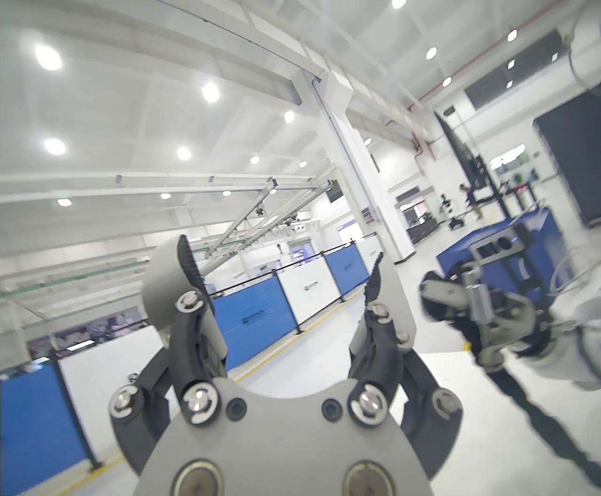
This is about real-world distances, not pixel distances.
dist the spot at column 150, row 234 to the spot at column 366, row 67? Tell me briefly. They're about 7.60 m apart.
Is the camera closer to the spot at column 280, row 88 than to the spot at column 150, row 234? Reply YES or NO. YES
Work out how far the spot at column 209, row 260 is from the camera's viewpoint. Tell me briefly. It's about 6.81 m away.
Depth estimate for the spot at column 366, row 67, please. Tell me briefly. It's roughly 5.96 m from the lens.
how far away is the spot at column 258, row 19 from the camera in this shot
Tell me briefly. The depth is 3.94 m.
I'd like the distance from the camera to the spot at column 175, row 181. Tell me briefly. The depth is 5.39 m.
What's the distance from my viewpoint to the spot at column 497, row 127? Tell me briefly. I'd say 5.13 m.
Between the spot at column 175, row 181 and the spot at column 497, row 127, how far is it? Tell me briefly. Approximately 8.03 m.
